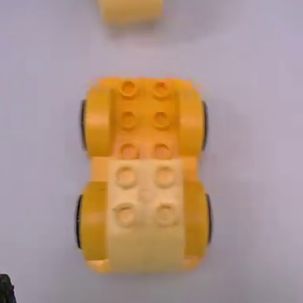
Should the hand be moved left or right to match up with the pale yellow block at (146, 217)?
Hmm, left.

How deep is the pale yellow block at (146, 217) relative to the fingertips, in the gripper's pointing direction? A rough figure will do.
Approximately 4 centimeters.

